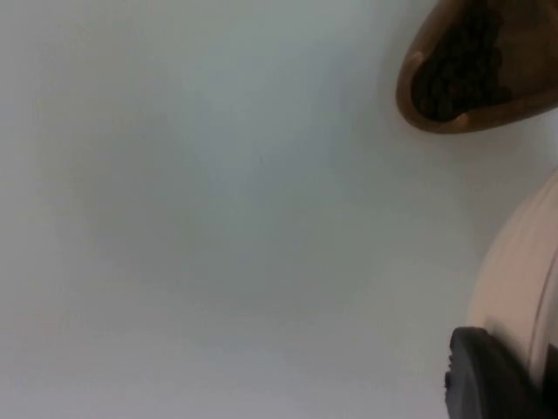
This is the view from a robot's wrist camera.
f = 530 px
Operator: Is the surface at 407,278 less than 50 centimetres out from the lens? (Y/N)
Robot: Y
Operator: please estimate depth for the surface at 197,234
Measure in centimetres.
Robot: 24.6 centimetres
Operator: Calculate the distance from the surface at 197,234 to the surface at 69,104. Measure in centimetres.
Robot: 8.4 centimetres
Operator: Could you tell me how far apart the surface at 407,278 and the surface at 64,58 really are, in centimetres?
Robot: 18.8 centimetres
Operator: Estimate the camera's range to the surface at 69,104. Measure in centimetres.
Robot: 24.7 centimetres
